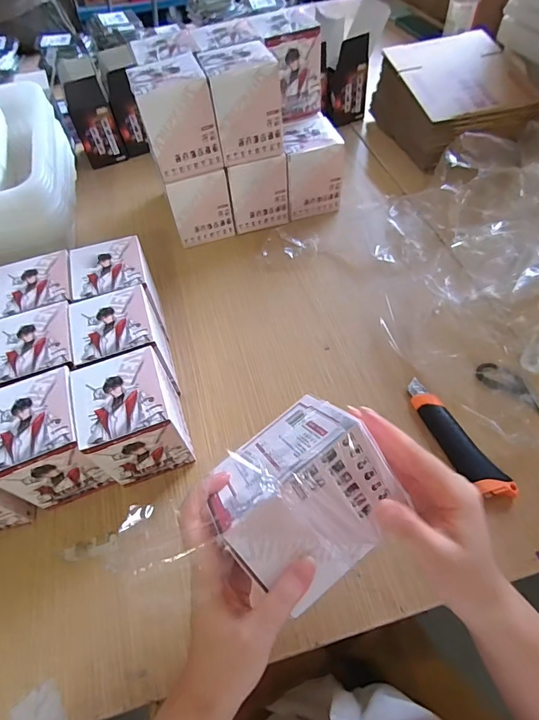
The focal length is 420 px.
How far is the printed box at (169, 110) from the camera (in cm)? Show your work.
Opposite edges: (163, 59), (195, 176)
True size across the view ≈ 15.6 cm
Apparent size = √((195 − 163)² + (176 − 59)²) = 121 px
Depth = focal length × true size / apparent size = 420 × 15.6 / 121 = 54.1 cm
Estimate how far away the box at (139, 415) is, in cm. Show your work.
Opposite edges: (108, 359), (148, 479)
True size across the view ≈ 12.8 cm
Apparent size = √((148 − 108)² + (479 − 359)²) = 126 px
Depth = focal length × true size / apparent size = 420 × 12.8 / 126 = 42.7 cm
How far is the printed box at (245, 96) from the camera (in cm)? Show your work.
Opposite edges: (234, 45), (263, 159)
True size across the view ≈ 15.4 cm
Apparent size = √((263 − 234)² + (159 − 45)²) = 118 px
Depth = focal length × true size / apparent size = 420 × 15.4 / 118 = 54.8 cm
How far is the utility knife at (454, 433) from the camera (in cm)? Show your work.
Opposite edges: (408, 384), (511, 498)
True size across the view ≈ 16.0 cm
Apparent size = √((511 − 408)² + (498 − 384)²) = 154 px
Depth = focal length × true size / apparent size = 420 × 16.0 / 154 = 43.6 cm
